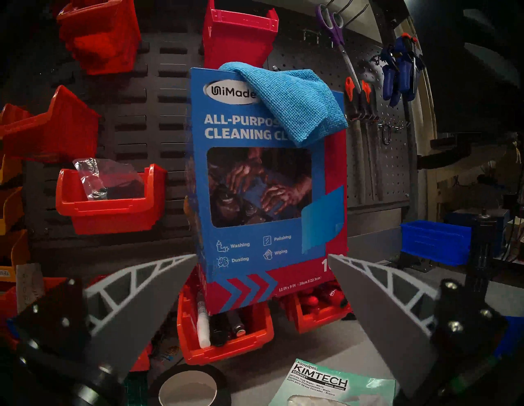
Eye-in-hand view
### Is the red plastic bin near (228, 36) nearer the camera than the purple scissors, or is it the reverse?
red plastic bin

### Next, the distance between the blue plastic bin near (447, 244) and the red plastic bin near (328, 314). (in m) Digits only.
0.376

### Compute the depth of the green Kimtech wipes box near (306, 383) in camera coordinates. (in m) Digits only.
0.184

